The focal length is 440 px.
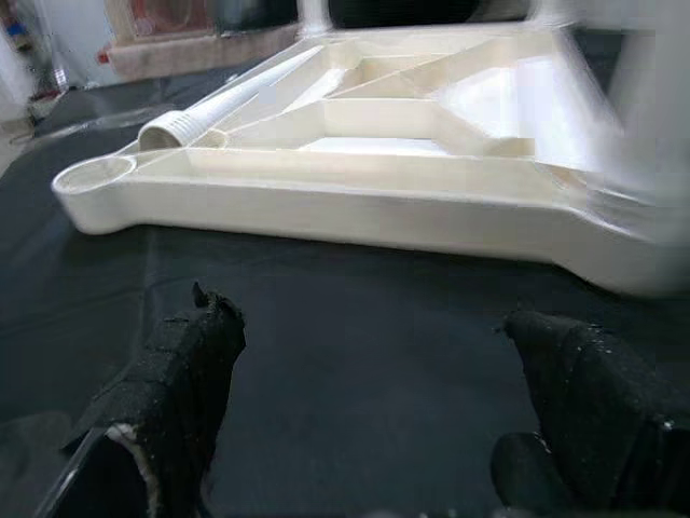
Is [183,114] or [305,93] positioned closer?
[183,114]

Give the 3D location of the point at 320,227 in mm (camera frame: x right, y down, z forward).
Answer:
(-16, -17, 237)

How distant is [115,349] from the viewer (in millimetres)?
206

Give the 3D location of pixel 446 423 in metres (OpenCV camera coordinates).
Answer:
(0.034, 0.059, 0.156)

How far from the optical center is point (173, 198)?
0.847 ft

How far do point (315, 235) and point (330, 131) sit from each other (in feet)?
0.498

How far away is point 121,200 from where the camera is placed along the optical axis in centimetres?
27.1

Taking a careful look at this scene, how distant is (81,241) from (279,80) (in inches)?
8.93

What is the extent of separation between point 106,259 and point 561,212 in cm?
24.8

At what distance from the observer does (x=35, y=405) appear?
0.185 metres

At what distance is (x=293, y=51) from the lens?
1.563 ft

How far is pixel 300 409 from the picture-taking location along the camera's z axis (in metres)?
0.168

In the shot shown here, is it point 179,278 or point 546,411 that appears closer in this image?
point 546,411

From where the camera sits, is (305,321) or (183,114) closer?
(305,321)

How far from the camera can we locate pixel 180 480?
70mm

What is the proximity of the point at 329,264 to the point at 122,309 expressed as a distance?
4.32 inches

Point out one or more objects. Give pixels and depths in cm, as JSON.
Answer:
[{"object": "loose leg", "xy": [209, 105], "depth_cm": 33.9}]

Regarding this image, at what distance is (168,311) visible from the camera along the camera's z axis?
0.221 meters
